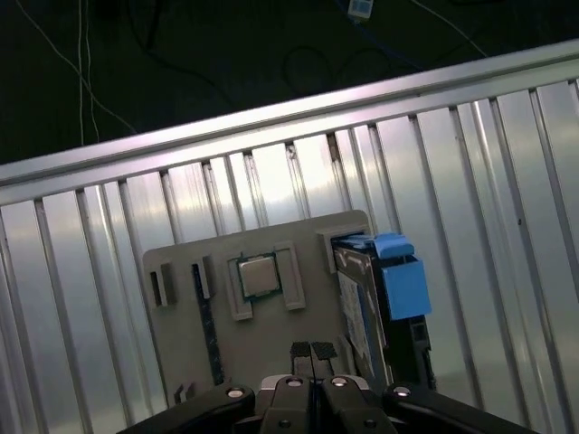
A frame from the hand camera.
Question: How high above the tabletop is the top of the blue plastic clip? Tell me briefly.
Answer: It reaches 16.5 cm.

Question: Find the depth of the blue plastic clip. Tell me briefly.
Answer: The camera is 17.5 cm from the blue plastic clip.

